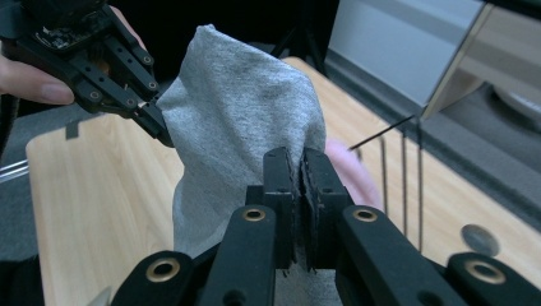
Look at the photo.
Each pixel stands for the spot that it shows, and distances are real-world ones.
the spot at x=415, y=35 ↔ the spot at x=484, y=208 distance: 118.3 centimeters
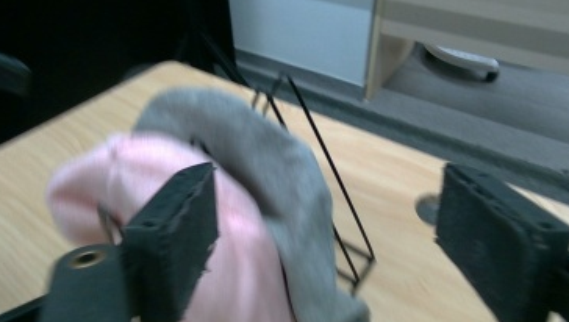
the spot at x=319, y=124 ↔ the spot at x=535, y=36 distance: 100.3 centimeters
